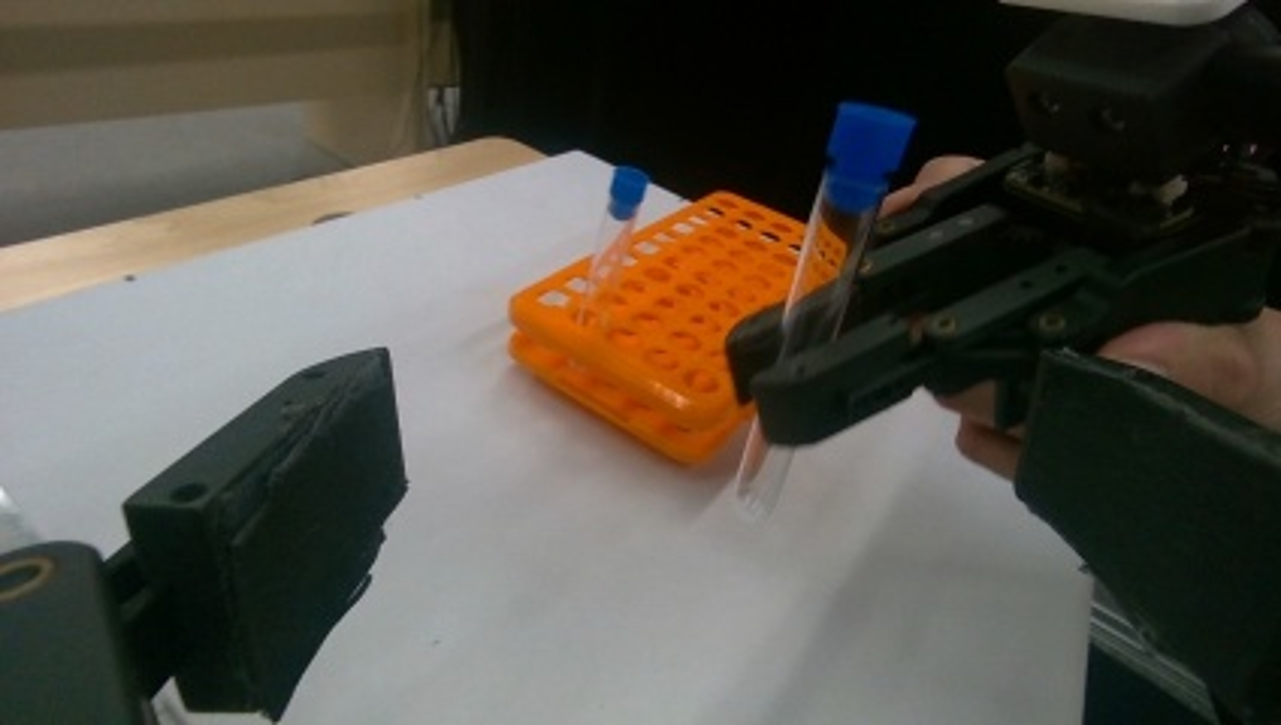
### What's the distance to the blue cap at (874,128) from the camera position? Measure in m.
0.134

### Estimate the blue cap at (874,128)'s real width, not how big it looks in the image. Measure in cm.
1.4

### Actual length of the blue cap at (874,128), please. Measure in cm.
2.1

